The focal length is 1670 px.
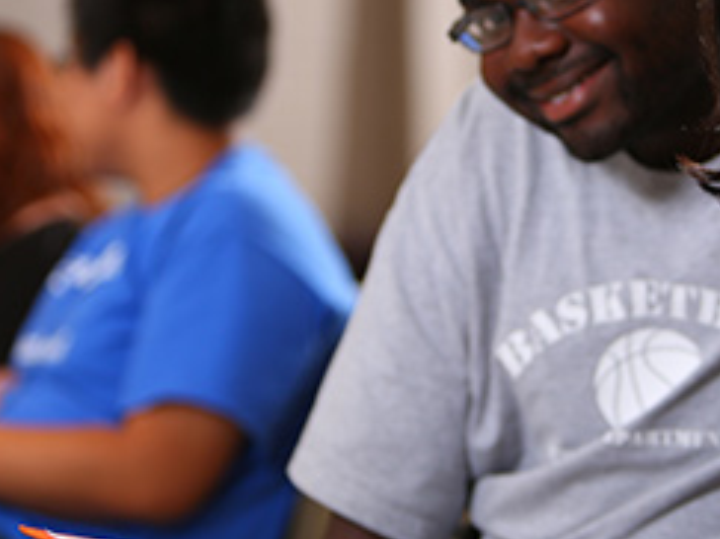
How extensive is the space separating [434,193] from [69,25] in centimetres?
104

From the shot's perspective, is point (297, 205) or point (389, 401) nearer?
point (389, 401)

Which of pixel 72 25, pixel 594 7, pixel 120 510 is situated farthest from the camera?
pixel 72 25

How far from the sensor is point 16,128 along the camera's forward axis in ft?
8.94

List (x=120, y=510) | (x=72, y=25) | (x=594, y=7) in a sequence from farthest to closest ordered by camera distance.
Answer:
(x=72, y=25) > (x=120, y=510) > (x=594, y=7)

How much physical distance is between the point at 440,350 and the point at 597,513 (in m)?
0.19

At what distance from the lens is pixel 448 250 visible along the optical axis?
4.57 ft

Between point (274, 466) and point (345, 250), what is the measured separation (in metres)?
5.03

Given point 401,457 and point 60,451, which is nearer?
point 401,457

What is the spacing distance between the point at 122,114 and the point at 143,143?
5cm

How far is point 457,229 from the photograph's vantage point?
54.8 inches

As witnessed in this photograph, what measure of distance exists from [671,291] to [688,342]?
4cm

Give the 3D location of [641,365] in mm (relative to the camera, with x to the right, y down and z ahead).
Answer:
(225, 77, 1323)

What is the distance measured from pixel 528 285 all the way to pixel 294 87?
6.47m

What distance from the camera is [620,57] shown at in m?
1.29

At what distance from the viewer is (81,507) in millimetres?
1956

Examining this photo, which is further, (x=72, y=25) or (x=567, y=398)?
(x=72, y=25)

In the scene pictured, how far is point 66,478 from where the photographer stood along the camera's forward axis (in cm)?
196

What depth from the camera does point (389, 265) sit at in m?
1.42

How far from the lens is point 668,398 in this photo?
4.29 feet

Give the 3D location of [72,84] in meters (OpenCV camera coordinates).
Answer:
(-0.38, -0.25, 2.28)

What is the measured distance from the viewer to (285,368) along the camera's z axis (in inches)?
76.2

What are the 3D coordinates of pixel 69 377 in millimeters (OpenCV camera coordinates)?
(-360, 135, 2145)
